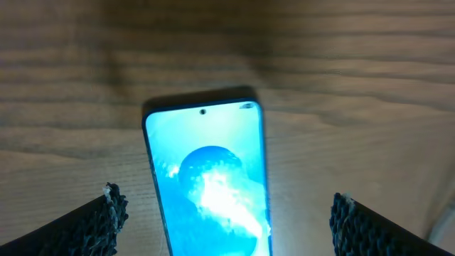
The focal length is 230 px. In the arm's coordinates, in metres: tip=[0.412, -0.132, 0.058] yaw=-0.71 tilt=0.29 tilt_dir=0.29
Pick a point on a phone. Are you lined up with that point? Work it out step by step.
Phone: at (204, 136)
Where the gripper would land: (214, 162)
Gap right in the picture ≈ -0.006 m
Gap up in the picture ≈ 0.017 m
Picture right, in the arm's axes = (cos(yaw), sin(yaw)) = (cos(-0.71), sin(-0.71)) = (0.758, -0.652)
Picture up, in the arm's axes = (-sin(yaw), cos(yaw)) = (0.652, 0.758)
Move = gap right × picture right + gap up × picture up = -0.006 × (0.758, -0.652) + 0.017 × (0.652, 0.758) = (0.007, 0.017) m
Goal = tip + move = (0.412, -0.132) + (0.007, 0.017) = (0.419, -0.115) m
Length of the move = √(0.007² + 0.017²) = 0.018 m
Lined up (within 0.02 m)? 0.018 < 0.02, so yes
